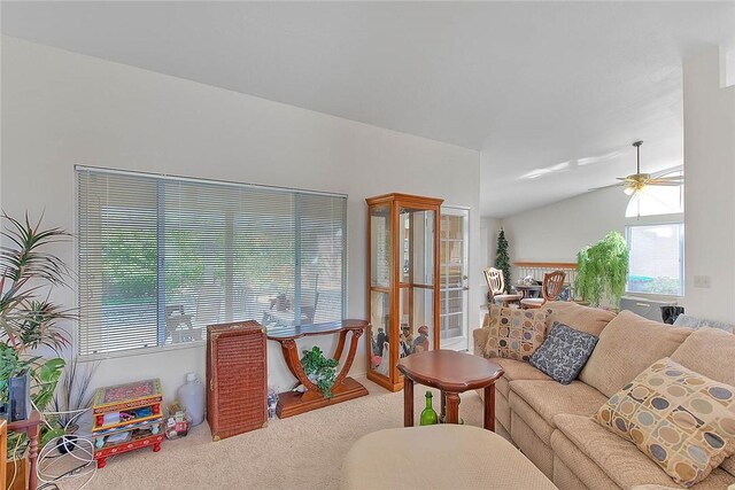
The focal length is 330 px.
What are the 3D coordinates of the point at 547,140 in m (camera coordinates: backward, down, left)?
(-4.07, -1.29, -2.23)

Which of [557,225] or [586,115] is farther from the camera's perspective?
[557,225]

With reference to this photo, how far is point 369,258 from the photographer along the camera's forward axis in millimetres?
3457

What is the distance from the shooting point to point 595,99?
10.2 ft

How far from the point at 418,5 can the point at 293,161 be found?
5.41 feet

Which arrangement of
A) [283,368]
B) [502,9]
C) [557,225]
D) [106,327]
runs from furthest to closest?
1. [557,225]
2. [283,368]
3. [106,327]
4. [502,9]

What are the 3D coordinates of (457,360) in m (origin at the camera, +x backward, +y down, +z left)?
(-2.15, 0.76, -0.59)

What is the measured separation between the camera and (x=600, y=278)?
5.23 m

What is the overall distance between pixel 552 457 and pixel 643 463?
17.9 inches

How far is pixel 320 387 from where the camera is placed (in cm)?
282

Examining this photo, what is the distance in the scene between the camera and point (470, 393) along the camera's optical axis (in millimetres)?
3000

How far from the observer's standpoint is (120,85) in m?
2.38

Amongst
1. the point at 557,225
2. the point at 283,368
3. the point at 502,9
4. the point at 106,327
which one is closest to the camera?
the point at 502,9

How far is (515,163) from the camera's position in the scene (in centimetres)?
491

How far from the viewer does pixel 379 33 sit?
216 cm

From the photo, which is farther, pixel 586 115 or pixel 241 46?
pixel 586 115

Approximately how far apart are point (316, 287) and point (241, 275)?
0.72 metres

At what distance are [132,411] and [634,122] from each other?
545 centimetres

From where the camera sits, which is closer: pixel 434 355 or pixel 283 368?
pixel 434 355

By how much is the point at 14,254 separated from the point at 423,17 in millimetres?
2917

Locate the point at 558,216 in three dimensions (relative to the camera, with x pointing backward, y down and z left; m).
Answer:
(-8.00, -0.70, -4.65)

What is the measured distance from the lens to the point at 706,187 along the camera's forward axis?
2.57 meters

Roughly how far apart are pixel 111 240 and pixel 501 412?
305 centimetres
